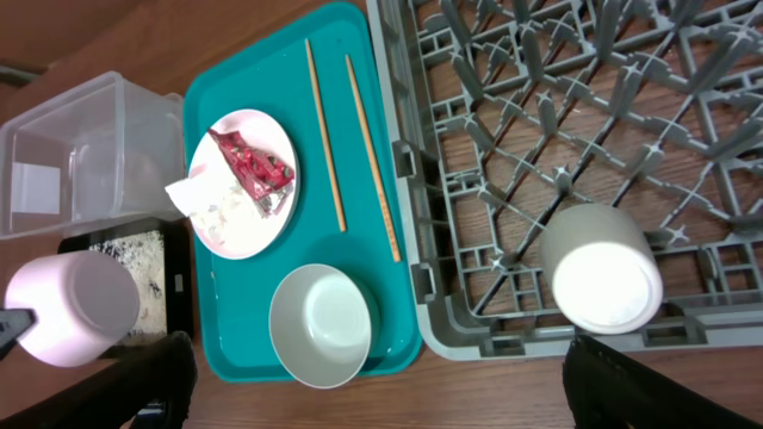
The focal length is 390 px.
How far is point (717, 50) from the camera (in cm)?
23.5
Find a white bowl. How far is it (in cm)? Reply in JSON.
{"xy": [322, 310], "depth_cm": 42.6}
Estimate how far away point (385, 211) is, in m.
0.399
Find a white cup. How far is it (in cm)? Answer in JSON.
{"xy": [597, 260], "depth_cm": 20.5}
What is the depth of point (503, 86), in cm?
35.0
